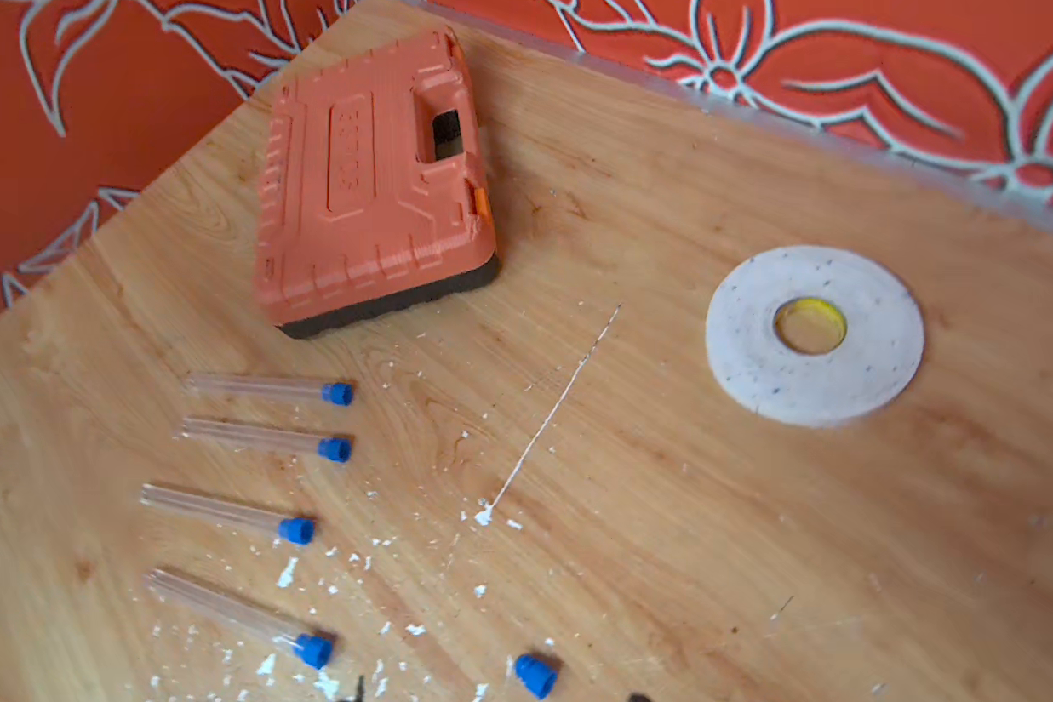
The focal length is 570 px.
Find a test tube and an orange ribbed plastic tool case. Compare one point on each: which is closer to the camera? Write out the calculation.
Test tube: at (262, 623), depth: about 37.6 cm
Orange ribbed plastic tool case: at (375, 215), depth: about 44.5 cm
Depths: 37.6 < 44.5
Closer: test tube
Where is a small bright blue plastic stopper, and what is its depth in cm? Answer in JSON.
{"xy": [296, 531], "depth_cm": 38.8}
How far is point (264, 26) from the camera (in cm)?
70.2
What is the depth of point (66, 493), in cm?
47.1
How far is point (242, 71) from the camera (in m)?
0.708
